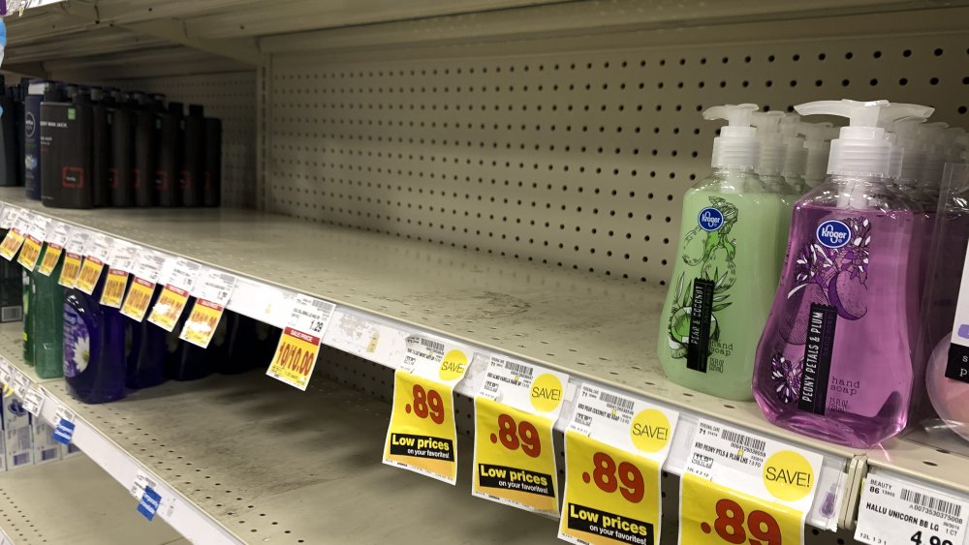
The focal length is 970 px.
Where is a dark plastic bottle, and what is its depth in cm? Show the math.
Location: (93, 348)
Opposite edges: (99, 402), (101, 277)
Apparent size = sqrt((101 - 99)^2 + (402 - 277)^2) = 125 px
Physical size ≈ 16.7 cm
Depth = focal length * physical size / apparent size = 970 * 16.7 / 125 = 129.6 cm
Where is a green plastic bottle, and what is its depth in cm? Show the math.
Location: (724, 267)
Opposite edges: (706, 392), (744, 105)
Apparent size = sqrt((744 - 706)^2 + (392 - 105)^2) = 290 px
Physical size ≈ 18.0 cm
Depth = focal length * physical size / apparent size = 970 * 18.0 / 290 = 60.2 cm
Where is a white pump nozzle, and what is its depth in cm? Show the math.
Location: (855, 137)
Opposite edges: (830, 101), (882, 177)
Apparent size = sqrt((882 - 830)^2 + (177 - 101)^2) = 92 px
Physical size ≈ 5.1 cm
Depth = focal length * physical size / apparent size = 970 * 5.1 / 92 = 53.8 cm
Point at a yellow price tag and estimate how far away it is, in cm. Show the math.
Location: (426, 409)
Opposite edges: (421, 471), (432, 342)
Apparent size = sqrt((432 - 421)^2 + (471 - 342)^2) = 129 px
Physical size ≈ 9.8 cm
Depth = focal length * physical size / apparent size = 970 * 9.8 / 129 = 73.7 cm
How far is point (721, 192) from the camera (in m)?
0.601
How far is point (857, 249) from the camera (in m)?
0.535
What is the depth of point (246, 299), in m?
0.894
